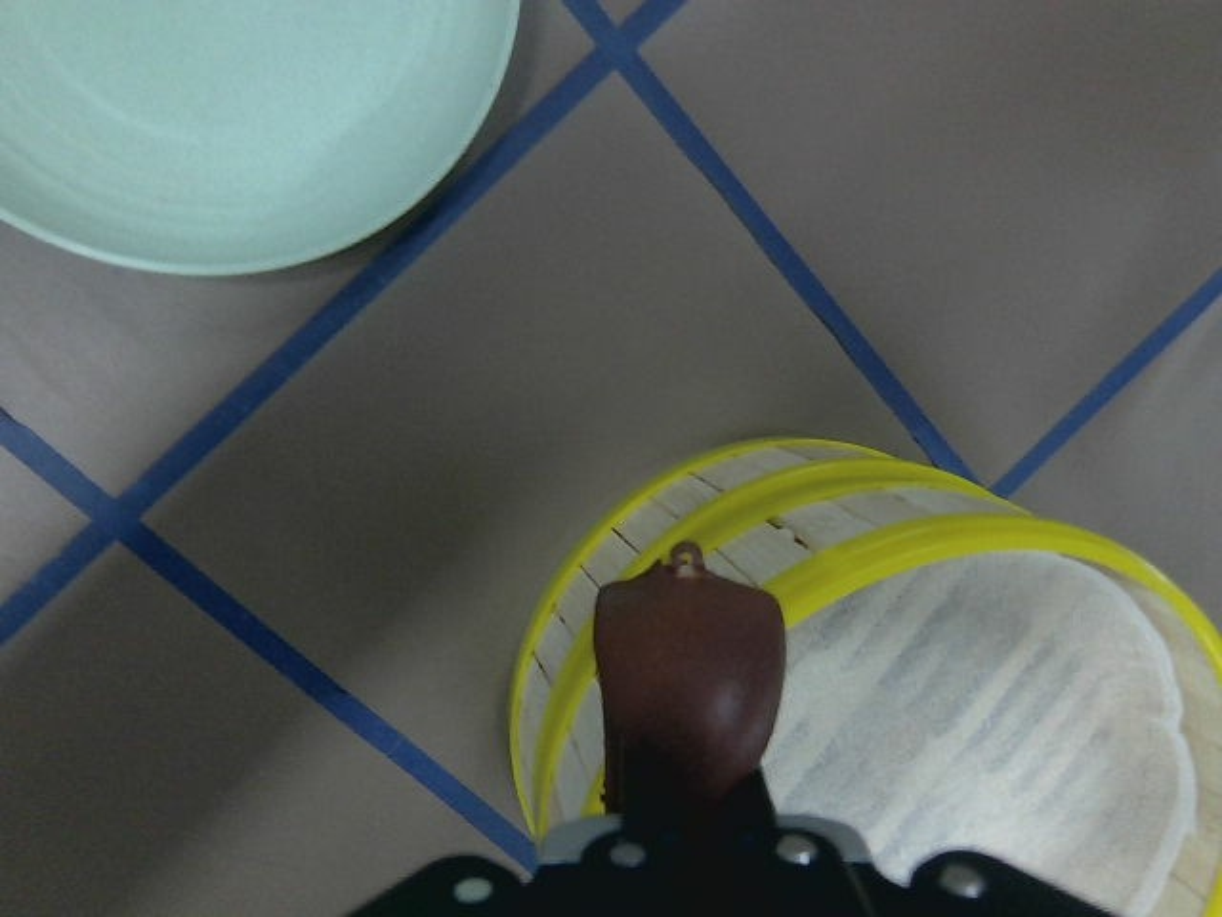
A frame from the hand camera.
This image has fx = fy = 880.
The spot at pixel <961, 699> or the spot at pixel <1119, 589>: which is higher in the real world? spot at pixel <1119, 589>
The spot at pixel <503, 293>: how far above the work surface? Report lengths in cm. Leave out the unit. 0.0
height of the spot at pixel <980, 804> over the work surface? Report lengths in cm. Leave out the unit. 10.8
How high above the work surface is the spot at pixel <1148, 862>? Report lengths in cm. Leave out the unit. 13.3
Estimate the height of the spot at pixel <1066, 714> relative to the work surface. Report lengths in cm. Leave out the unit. 11.4
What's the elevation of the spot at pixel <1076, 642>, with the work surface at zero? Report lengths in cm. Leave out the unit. 11.7
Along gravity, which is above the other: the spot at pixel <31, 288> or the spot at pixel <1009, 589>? spot at pixel <1009, 589>
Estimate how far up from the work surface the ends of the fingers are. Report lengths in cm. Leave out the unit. 18.2
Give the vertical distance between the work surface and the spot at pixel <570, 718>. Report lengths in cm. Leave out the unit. 10.0
